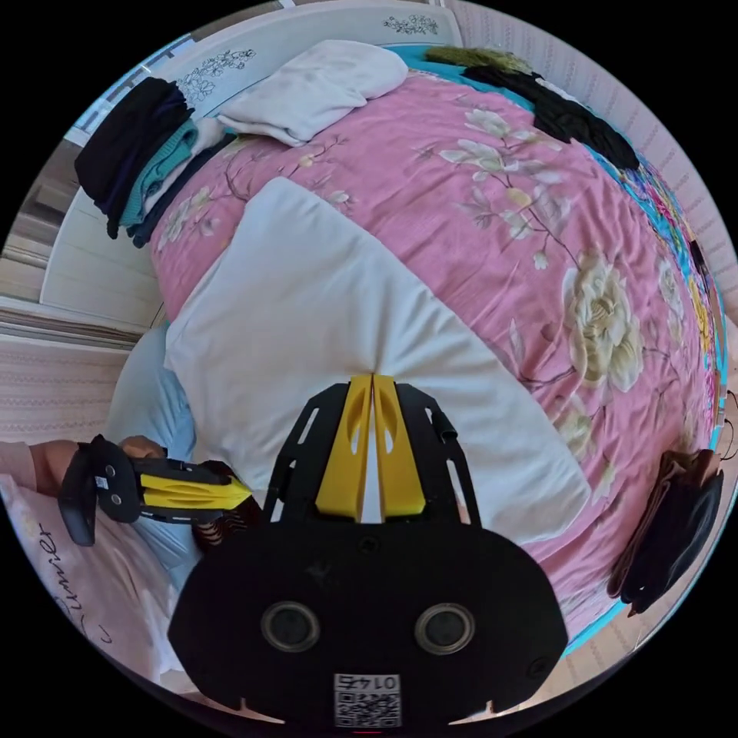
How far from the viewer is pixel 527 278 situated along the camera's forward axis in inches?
6.83

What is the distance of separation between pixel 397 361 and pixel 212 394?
22.0 cm

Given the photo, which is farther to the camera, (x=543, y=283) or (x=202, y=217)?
(x=202, y=217)

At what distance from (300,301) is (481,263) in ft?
0.607

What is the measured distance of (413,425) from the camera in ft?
0.279

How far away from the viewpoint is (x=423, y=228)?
188 millimetres

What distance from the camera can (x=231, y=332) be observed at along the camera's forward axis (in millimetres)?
215

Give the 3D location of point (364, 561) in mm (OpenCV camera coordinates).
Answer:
(-1, 44, 40)

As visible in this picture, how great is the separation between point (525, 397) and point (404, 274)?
0.515 ft

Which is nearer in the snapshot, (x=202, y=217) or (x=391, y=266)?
(x=391, y=266)

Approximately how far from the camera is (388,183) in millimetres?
194

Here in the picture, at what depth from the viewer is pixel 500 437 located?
165mm

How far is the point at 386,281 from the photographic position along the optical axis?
7.32 inches

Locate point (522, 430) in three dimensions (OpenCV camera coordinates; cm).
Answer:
(13.9, 5.0, 16.1)

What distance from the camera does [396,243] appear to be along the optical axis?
19.0 centimetres

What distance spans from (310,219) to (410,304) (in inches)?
6.12

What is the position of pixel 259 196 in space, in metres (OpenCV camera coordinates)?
(-0.145, -0.238, 0.206)

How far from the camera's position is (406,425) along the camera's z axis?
0.281ft

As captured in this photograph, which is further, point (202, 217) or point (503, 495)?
point (202, 217)

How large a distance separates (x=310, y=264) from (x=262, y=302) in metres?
0.066

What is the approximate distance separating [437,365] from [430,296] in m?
0.062
